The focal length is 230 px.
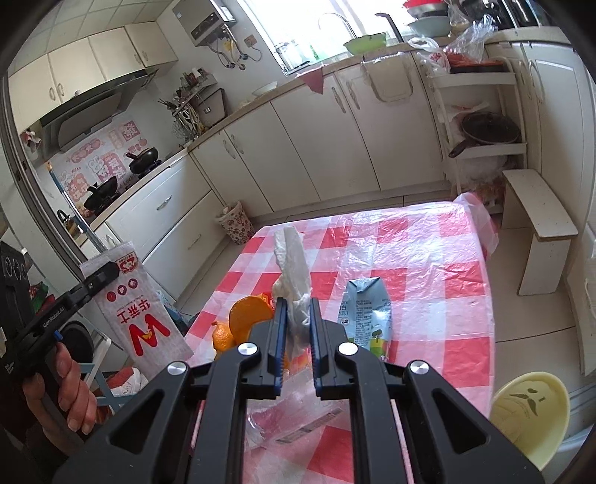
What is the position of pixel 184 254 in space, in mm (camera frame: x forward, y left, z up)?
(1352, 733, -28)

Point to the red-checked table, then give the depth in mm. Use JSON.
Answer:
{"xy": [447, 282], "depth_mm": 250}

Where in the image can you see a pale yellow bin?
(528, 413)

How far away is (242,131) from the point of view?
46.30 inches

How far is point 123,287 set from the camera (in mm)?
181

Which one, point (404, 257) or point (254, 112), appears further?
point (254, 112)

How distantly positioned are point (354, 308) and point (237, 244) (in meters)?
1.448

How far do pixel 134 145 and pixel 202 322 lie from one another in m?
1.910

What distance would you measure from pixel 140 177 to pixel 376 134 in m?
1.589

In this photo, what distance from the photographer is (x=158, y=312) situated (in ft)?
0.670

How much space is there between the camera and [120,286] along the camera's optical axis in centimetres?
17.9

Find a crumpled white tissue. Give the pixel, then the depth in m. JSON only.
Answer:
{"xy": [292, 260], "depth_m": 0.124}

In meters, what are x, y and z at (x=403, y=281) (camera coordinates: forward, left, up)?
(0.289, -0.144, -0.043)

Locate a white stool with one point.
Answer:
[539, 238]

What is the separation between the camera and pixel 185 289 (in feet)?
4.411

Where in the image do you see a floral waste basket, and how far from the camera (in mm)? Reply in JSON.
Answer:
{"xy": [234, 223], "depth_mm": 1494}

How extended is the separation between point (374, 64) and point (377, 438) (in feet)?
3.163

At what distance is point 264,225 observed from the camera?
164.0 cm

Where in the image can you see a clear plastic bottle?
[291, 420]

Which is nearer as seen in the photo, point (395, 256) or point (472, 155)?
point (395, 256)

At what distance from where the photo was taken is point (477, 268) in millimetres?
236

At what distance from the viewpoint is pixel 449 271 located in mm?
260

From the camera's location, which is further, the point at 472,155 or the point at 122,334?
the point at 472,155
